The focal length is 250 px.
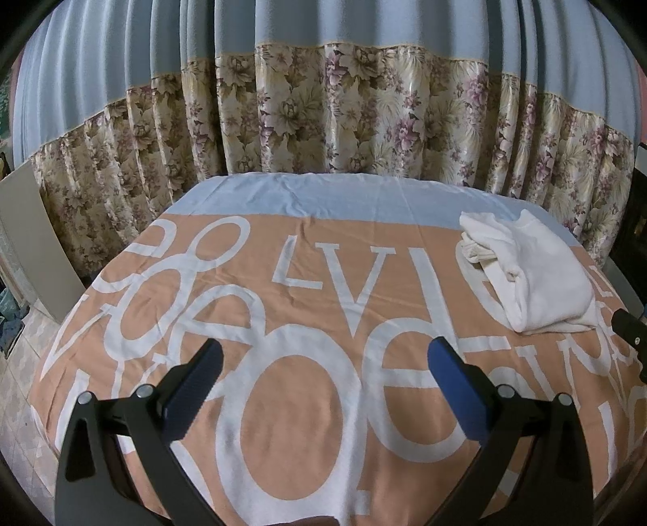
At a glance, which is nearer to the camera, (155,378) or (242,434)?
(242,434)

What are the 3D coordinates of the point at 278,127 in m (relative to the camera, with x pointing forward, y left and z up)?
(0.686, 0.143, 0.435)

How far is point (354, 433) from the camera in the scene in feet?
0.528

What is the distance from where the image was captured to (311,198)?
0.499 m

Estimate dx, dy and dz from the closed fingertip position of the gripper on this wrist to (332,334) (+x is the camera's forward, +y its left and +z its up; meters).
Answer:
(0.111, -0.009, -0.034)

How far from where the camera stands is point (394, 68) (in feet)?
1.852

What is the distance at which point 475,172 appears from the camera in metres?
0.680

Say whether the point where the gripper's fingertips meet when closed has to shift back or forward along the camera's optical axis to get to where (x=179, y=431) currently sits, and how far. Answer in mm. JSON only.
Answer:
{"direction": "back", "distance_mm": 70}

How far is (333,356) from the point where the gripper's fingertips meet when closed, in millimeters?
102

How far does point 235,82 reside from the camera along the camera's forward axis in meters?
0.628

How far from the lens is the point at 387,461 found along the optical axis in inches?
5.51

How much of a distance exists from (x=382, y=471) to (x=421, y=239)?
332mm

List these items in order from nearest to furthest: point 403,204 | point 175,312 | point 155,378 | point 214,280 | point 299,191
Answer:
point 155,378, point 175,312, point 214,280, point 403,204, point 299,191

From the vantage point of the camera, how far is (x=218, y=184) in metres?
0.572

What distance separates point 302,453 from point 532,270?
0.329 meters

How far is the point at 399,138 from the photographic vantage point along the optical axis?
0.674m

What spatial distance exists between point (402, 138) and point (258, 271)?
616mm

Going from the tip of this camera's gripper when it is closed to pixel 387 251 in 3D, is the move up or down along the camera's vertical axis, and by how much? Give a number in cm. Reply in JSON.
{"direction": "up", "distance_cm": 5.5}

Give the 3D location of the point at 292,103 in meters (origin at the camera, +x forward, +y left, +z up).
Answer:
(0.678, 0.102, 0.525)

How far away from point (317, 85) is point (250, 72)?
0.245 meters

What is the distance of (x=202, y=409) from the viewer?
17.0cm

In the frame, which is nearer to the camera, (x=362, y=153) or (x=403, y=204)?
(x=403, y=204)

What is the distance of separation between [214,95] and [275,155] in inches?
13.13

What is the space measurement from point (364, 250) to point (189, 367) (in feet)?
0.992

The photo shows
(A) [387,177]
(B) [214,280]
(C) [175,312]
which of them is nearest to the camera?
(C) [175,312]

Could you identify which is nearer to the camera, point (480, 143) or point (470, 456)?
point (470, 456)

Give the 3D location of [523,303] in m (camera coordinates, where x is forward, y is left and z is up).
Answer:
(0.208, -0.220, -0.041)
